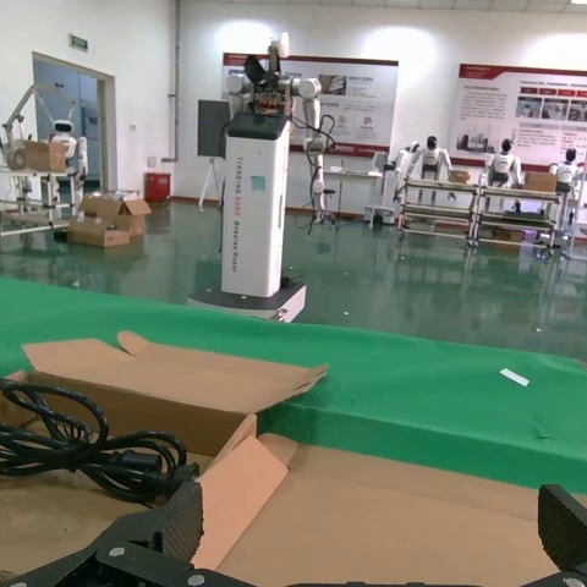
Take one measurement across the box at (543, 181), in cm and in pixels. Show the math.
Real size: about 34.9 cm
Edge pixels: (525, 180), (555, 183)
Apparent size = sqrt((555 - 525)^2 + (183 - 180)^2) = 30 px
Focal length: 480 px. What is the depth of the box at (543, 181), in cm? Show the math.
Depth = focal length * real size / apparent size = 480 * 34.9 / 30 = 558.4 cm
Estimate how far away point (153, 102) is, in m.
6.545
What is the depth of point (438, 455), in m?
0.482
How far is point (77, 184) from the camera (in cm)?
513.8
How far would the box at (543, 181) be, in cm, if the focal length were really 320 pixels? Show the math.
Depth = focal length * real size / apparent size = 320 * 34.9 / 30 = 372.3 cm
